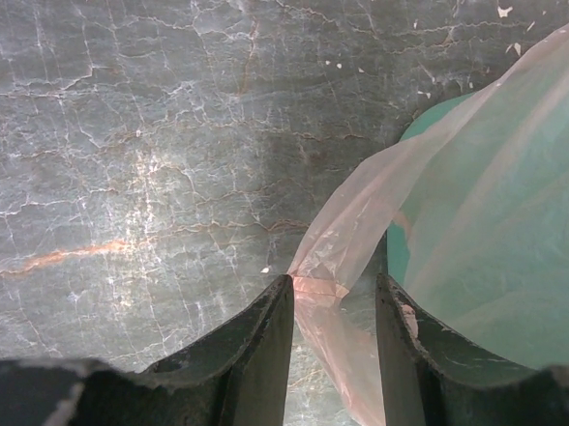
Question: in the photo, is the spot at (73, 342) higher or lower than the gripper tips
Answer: Lower.

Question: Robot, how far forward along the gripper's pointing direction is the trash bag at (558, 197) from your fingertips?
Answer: 11.1 centimetres.

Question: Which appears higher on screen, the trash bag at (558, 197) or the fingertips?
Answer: The trash bag at (558, 197).

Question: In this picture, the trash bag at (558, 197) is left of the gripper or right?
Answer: Right.

